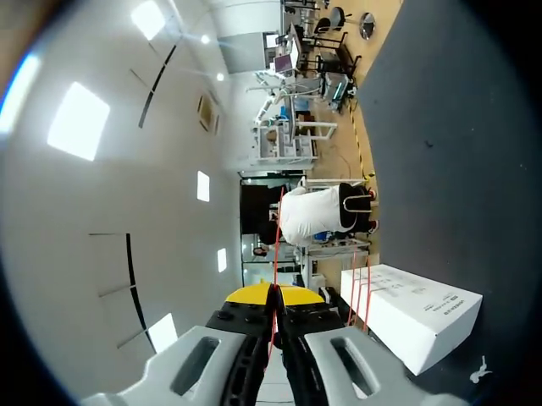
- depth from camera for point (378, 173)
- 0.372 meters
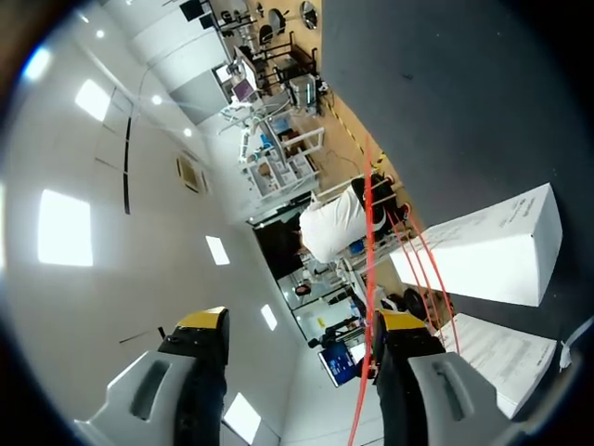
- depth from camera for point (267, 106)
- 2.241 meters
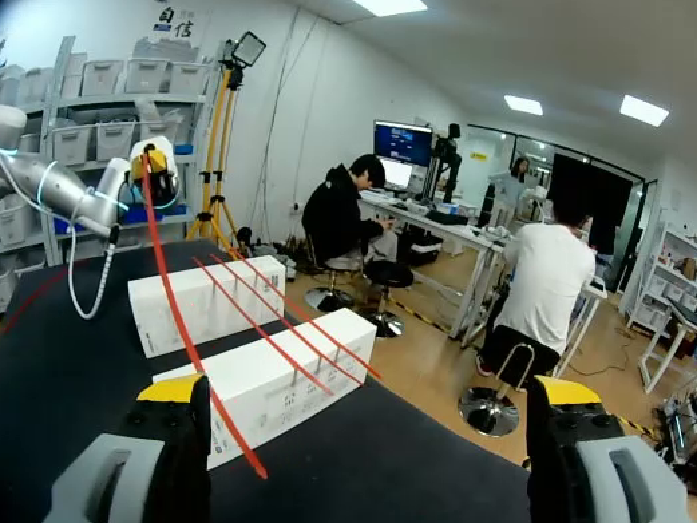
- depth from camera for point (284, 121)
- 2.551 meters
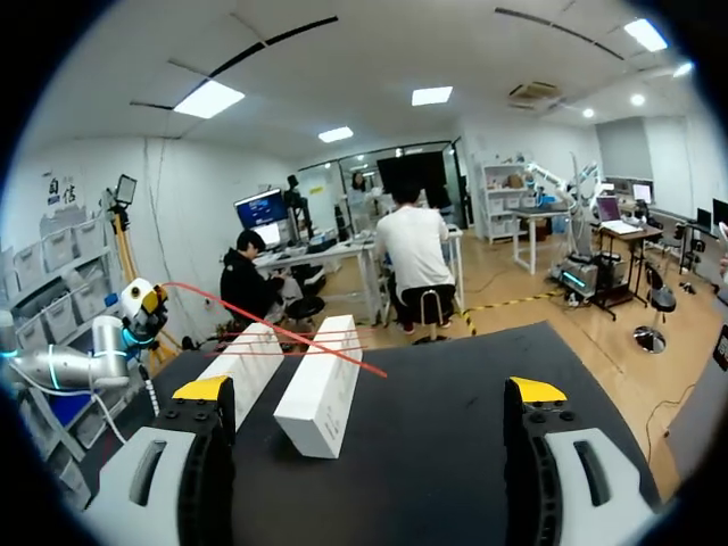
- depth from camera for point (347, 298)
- 2.668 meters
